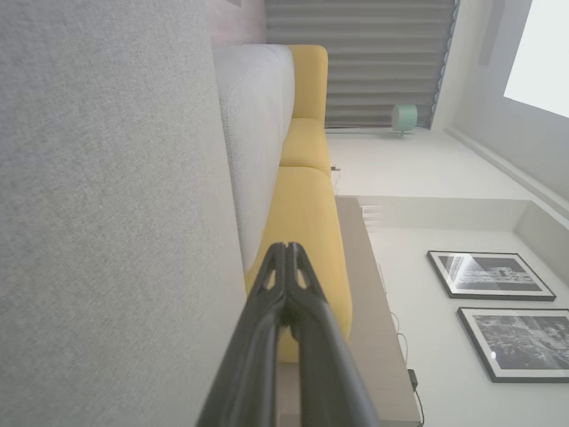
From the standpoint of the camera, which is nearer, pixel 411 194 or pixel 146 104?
pixel 146 104

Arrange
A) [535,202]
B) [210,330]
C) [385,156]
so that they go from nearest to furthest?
[210,330]
[535,202]
[385,156]

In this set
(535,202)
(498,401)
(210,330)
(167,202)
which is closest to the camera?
(167,202)

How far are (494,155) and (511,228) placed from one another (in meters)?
1.023

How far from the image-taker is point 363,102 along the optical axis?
12.349ft

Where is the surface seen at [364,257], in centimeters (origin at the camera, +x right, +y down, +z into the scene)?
(43.8, 24.1, 156.9)

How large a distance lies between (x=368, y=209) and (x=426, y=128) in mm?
2353

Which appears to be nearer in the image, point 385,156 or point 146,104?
point 146,104

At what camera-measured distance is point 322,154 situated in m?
2.068

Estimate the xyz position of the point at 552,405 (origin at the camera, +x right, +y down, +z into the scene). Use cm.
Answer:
(113.4, 80.9, 111.8)

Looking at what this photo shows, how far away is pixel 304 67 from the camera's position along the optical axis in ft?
9.133

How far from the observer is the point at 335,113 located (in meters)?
3.856

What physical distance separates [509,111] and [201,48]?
3443mm

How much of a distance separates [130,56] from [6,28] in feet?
0.299

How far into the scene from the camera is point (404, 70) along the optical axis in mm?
3569

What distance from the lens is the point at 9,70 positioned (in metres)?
0.126

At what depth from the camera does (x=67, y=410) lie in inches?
6.48

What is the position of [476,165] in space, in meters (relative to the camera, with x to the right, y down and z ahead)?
(1.836, -0.456, 2.746)

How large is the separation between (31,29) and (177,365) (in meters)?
0.286

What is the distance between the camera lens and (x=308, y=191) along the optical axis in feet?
5.046

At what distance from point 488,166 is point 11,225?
3.333 metres

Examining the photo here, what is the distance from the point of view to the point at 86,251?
17.2cm

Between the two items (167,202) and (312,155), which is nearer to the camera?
(167,202)
